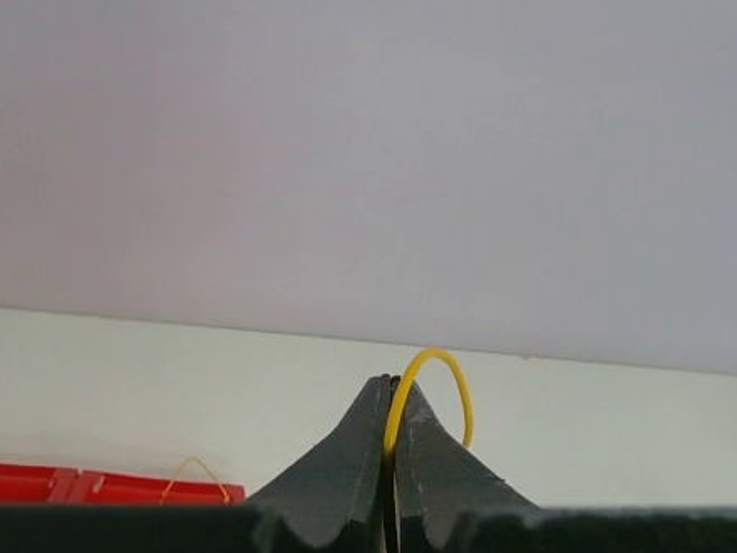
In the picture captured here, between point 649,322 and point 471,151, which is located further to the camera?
point 649,322

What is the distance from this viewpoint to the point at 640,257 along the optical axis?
56.9 cm

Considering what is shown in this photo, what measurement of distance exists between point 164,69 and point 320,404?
330mm

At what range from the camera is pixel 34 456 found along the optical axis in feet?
1.661

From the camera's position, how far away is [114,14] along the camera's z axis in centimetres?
35.6

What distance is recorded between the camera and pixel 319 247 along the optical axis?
1.738 ft

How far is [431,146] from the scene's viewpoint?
0.446 meters

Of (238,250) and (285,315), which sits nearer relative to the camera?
(238,250)

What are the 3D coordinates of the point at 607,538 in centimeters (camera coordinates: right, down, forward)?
(1.2, 1.3, 3.1)

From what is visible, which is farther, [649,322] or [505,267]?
[649,322]

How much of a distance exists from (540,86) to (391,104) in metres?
0.093

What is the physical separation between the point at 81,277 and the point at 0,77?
19.7 cm

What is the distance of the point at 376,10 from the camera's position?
36.2 centimetres

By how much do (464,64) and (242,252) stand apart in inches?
9.15

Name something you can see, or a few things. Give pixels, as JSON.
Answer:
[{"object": "yellow cable", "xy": [434, 352]}]

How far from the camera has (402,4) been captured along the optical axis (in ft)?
1.177

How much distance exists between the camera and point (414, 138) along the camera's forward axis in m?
0.439

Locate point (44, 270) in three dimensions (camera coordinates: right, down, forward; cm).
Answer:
(-25.7, -0.4, 53.1)
